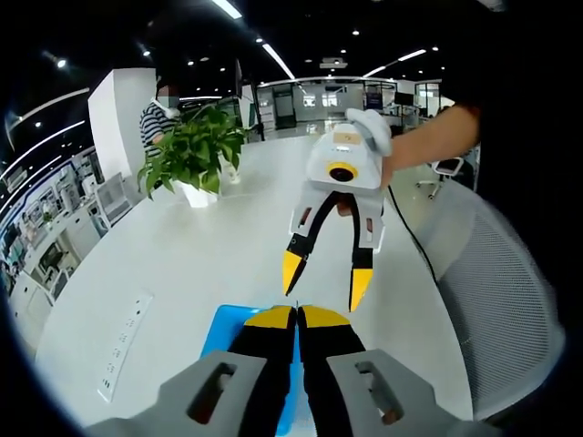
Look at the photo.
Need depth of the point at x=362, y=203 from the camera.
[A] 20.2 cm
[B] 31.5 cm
A

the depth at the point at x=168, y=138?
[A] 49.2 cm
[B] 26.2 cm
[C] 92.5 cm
A

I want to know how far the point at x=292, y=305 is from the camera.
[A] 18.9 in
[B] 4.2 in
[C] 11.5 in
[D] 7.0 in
C

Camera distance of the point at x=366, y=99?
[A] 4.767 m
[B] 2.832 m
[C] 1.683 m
A

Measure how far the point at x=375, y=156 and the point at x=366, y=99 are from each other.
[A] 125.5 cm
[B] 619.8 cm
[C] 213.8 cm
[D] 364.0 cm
B

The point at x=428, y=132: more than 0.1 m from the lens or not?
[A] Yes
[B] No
A

